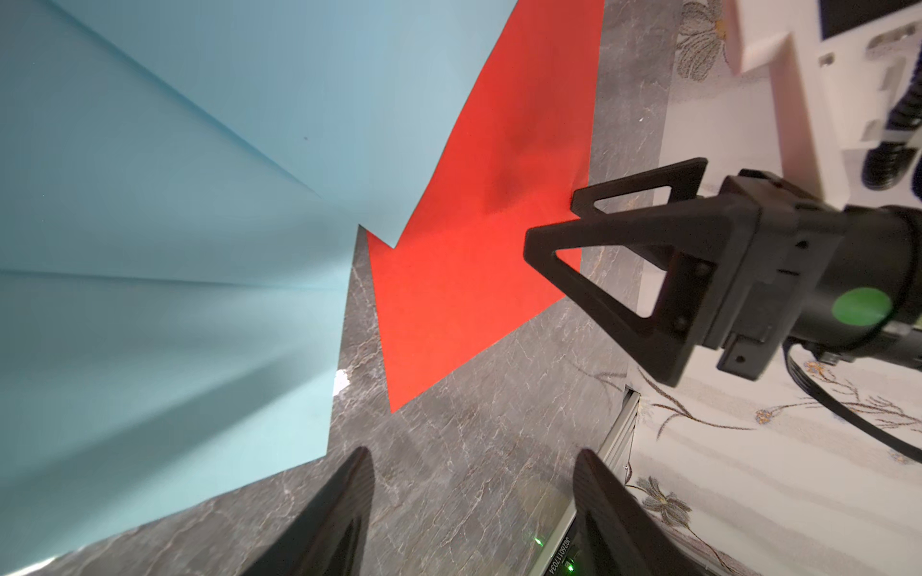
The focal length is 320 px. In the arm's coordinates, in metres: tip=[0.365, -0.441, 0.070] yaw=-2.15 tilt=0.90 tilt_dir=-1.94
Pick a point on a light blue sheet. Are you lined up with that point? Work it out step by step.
Light blue sheet: at (168, 377)
Spot straight below the gripper: (365, 395)
Gap right in the picture ≈ -0.052 m
Gap up in the picture ≈ 0.033 m
Picture right, in the arm's axes = (cos(yaw), sin(yaw)) = (cos(-2.15), sin(-2.15)) = (-0.547, -0.837)
Picture up, in the arm's axes = (-sin(yaw), cos(yaw)) = (0.837, -0.547)
Move = gap right × picture right + gap up × picture up = -0.052 × (-0.547, -0.837) + 0.033 × (0.837, -0.547) = (0.056, 0.025) m
Target = tip + move = (0.365, -0.441) + (0.056, 0.025) = (0.421, -0.416) m
Length of the move = √(0.056² + 0.025²) = 0.061 m
Lined up (within 0.02 m)? 0.061 ≥ 0.02, so no
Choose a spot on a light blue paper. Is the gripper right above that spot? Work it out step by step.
Light blue paper: at (341, 85)
Spot straight below the gripper: (365, 395)
Gap right in the picture ≈ 0.001 m
Gap up in the picture ≈ 0.101 m
Picture right, in the arm's axes = (cos(yaw), sin(yaw)) = (cos(-2.15), sin(-2.15)) = (-0.547, -0.837)
Picture up, in the arm's axes = (-sin(yaw), cos(yaw)) = (0.837, -0.547)
Move = gap right × picture right + gap up × picture up = 0.001 × (-0.547, -0.837) + 0.101 × (0.837, -0.547) = (0.084, -0.056) m
Target = tip + move = (0.365, -0.441) + (0.084, -0.056) = (0.449, -0.497) m
Length of the move = √(0.084² + (-0.056)²) = 0.101 m
Lined up (within 0.02 m)? 0.101 ≥ 0.02, so no
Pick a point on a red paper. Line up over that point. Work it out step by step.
Red paper: at (459, 291)
Spot straight below the gripper: (365, 395)
Gap right in the picture ≈ 0.054 m
Gap up in the picture ≈ 0.027 m
Picture right, in the arm's axes = (cos(yaw), sin(yaw)) = (cos(-2.15), sin(-2.15)) = (-0.547, -0.837)
Picture up, in the arm's axes = (-sin(yaw), cos(yaw)) = (0.837, -0.547)
Move = gap right × picture right + gap up × picture up = 0.054 × (-0.547, -0.837) + 0.027 × (0.837, -0.547) = (-0.007, -0.060) m
Target = tip + move = (0.365, -0.441) + (-0.007, -0.060) = (0.358, -0.501) m
Length of the move = √((-0.007)² + (-0.060)²) = 0.060 m
Lined up already (within 0.02 m)? 0.060 ≥ 0.02, so no
